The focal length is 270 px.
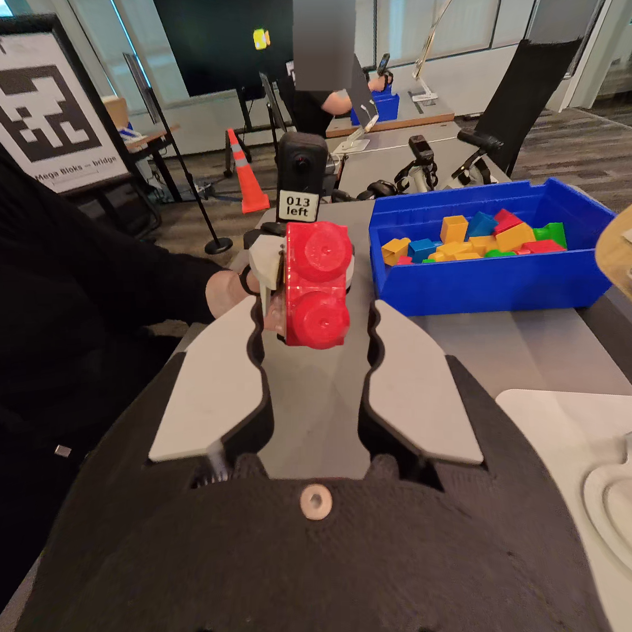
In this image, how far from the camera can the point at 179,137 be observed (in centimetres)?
467.7

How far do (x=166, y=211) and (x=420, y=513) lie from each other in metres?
3.814

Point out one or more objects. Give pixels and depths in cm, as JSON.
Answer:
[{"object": "grey table", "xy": [479, 342], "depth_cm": 34.6}, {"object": "red block", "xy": [316, 283], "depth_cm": 13.0}]

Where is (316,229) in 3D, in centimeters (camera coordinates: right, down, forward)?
(0.0, -3.9, 12.0)

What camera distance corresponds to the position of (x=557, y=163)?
8.202 feet

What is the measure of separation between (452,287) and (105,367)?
1.489ft

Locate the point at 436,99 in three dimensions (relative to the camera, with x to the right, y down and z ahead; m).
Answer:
(0.851, -1.525, 1.865)

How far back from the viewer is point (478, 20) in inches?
136.71

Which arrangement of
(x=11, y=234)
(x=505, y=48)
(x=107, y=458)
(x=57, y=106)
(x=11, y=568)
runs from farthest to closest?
(x=505, y=48) → (x=57, y=106) → (x=11, y=234) → (x=11, y=568) → (x=107, y=458)

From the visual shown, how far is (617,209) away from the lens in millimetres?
1824

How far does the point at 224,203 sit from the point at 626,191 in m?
3.567

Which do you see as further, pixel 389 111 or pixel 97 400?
pixel 389 111

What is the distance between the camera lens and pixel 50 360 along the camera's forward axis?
281 mm

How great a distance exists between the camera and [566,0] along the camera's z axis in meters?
1.121

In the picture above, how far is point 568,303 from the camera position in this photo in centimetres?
35.5

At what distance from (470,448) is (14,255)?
41.7 cm

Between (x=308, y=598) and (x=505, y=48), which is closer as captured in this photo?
(x=308, y=598)

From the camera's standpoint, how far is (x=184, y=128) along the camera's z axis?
4.570 m
